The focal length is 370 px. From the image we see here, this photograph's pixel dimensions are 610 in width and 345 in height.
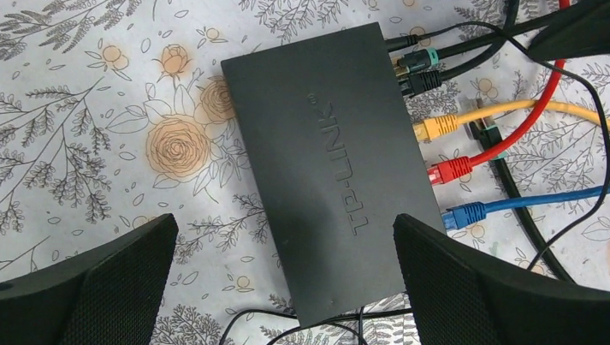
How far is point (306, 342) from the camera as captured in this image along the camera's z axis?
0.230 m

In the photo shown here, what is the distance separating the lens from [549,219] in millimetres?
262

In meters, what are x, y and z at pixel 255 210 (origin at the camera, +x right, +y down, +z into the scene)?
(-0.031, 0.024, 0.231)

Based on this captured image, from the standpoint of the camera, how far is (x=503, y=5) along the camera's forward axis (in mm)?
268

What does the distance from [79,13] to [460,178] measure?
270 mm

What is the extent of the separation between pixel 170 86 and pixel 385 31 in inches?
5.83

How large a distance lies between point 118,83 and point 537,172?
28.8 centimetres

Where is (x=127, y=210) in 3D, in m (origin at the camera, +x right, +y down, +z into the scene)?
(-0.108, 0.023, 0.219)

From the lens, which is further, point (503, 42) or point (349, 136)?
point (503, 42)

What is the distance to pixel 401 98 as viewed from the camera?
0.223m

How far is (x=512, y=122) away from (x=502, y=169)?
3.7 centimetres

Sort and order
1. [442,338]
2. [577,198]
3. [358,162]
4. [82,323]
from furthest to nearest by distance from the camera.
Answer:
[577,198] > [358,162] > [442,338] > [82,323]

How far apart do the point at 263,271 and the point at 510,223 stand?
172mm

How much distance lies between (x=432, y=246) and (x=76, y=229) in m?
0.203

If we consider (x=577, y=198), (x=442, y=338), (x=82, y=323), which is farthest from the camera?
(x=577, y=198)

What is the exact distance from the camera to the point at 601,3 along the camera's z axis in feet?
0.488

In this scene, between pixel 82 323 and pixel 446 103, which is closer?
pixel 82 323

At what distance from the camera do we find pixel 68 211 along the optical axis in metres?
0.214

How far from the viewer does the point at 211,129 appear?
0.231 m

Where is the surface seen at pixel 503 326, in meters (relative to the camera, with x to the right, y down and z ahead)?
(0.040, 0.031, 0.075)

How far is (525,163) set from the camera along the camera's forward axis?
26.2cm

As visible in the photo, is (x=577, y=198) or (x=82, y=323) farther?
(x=577, y=198)

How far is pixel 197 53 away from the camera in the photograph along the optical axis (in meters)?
0.233
